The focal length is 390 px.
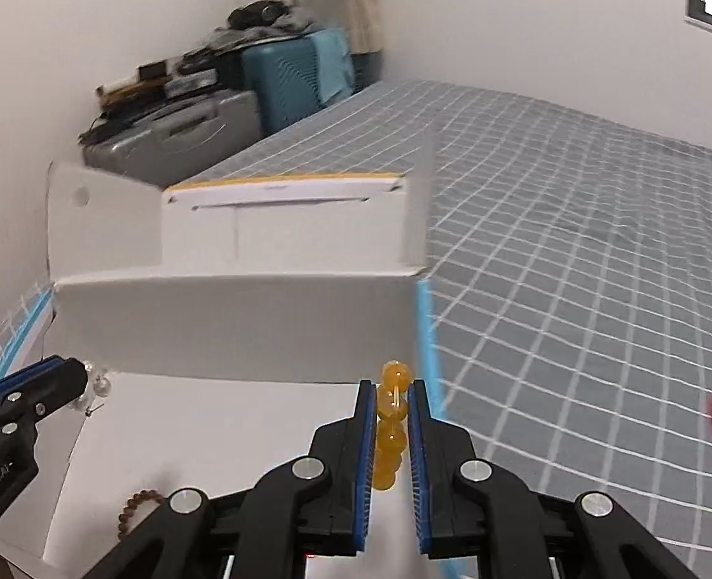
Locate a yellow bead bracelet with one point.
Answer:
(390,435)

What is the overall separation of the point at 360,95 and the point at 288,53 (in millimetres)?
266

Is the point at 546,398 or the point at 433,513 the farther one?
the point at 546,398

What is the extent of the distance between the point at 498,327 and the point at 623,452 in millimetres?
181

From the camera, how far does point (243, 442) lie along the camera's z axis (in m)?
0.30

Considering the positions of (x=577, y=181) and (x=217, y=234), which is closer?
(x=217, y=234)

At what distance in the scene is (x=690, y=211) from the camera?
0.58 m

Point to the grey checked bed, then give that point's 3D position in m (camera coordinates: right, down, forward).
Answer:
(607, 278), at (0.332, -0.016, 0.443)

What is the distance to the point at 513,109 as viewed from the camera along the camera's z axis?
0.93 metres

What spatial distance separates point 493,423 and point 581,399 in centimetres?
9.0

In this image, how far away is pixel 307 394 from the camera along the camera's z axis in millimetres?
331

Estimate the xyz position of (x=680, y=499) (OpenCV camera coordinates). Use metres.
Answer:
(0.259, 0.172, 0.200)

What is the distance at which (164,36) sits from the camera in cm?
83.4

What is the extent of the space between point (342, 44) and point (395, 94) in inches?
9.53

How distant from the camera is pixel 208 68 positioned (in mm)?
883

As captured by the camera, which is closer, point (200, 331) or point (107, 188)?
point (200, 331)

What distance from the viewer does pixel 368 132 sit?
35.35 inches

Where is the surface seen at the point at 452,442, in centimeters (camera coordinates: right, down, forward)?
(2.3, 3.8, 8.9)

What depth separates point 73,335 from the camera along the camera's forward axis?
31.0 cm
